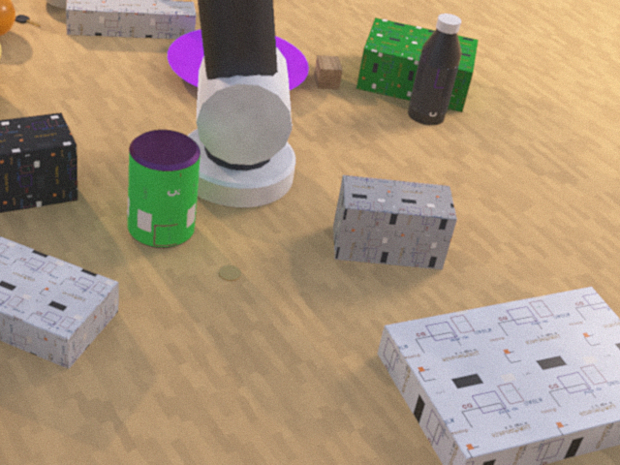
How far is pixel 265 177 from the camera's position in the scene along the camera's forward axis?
3.646 ft

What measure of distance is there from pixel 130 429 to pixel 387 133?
23.52 inches

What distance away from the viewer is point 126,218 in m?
1.075

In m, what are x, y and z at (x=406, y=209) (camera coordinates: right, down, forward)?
(0.103, -0.024, 1.035)

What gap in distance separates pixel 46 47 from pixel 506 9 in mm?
775

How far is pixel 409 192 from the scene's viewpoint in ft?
3.481

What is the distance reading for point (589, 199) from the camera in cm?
123.0

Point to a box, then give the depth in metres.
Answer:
(393,222), 1.036 metres

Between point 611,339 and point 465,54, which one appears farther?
point 465,54

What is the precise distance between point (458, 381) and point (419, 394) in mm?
38

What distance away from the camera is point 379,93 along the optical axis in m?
1.365

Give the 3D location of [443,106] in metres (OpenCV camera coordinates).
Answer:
(0.179, -0.170, 1.304)

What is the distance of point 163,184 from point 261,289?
14.9cm

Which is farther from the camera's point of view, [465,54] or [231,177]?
[465,54]

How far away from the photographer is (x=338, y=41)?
1477mm

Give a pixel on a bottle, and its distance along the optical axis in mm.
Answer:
[436,73], 1269 mm

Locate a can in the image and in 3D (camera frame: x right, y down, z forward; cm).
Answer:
[163, 188], at (-15.1, -4.5, 98.8)

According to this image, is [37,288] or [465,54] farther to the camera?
[465,54]

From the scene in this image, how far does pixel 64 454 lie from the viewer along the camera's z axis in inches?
32.16

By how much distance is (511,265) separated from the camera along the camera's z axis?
1102mm
